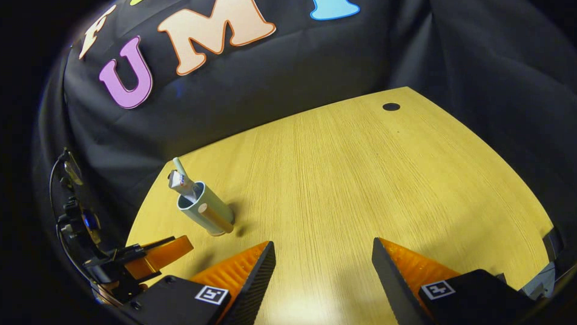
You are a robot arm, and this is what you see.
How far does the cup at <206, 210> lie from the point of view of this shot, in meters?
The cup at <206, 210> sits about 0.275 meters away.

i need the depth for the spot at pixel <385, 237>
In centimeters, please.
It's about 22.8 centimeters away.

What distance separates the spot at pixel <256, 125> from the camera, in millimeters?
661 millimeters.

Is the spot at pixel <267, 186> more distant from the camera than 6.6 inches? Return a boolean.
true

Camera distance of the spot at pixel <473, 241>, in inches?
Close to 6.0 inches.

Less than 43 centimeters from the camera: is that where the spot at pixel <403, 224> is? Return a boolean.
true

